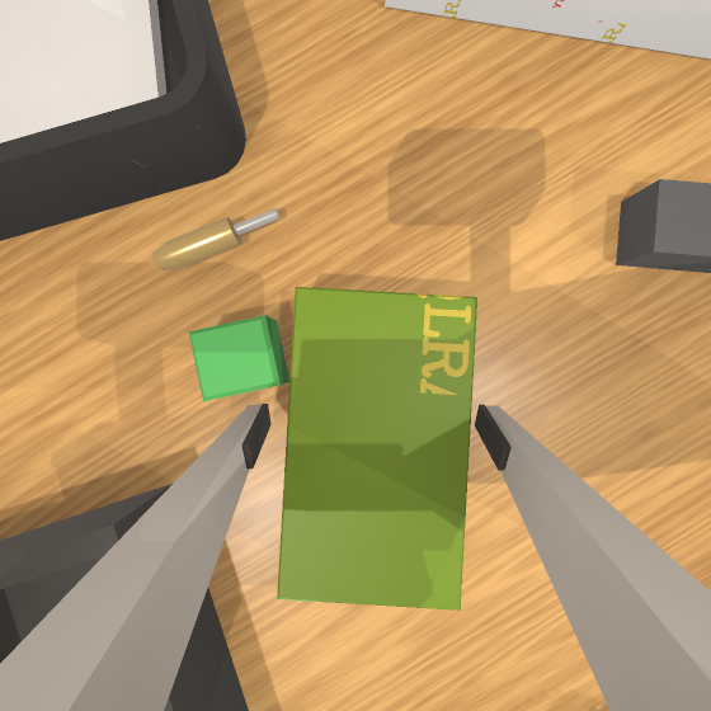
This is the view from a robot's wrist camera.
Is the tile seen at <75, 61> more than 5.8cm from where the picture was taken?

Yes.

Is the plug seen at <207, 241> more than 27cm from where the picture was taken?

No.

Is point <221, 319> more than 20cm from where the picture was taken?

No.

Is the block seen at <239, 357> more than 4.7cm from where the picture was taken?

Yes.

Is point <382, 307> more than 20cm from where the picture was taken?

No.

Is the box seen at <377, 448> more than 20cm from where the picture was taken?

No.

